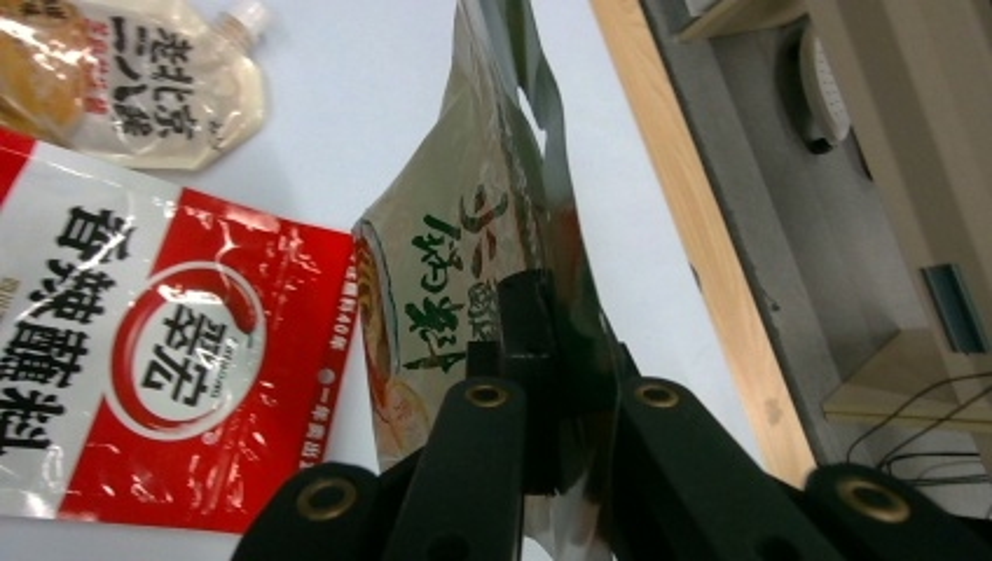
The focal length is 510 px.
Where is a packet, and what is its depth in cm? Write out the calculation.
Pixel: (181, 298)
Edge pixels: (155, 524), (181, 188)
Apparent span = sqrt((181 - 155)^2 + (524 - 188)^2) = 337 px
Real span ≈ 15.9 cm
Distance from the camera = focal length * real span / apparent span = 510 * 15.9 / 337 = 24.1 cm
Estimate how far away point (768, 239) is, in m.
1.483
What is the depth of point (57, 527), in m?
0.213
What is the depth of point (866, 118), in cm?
116.9
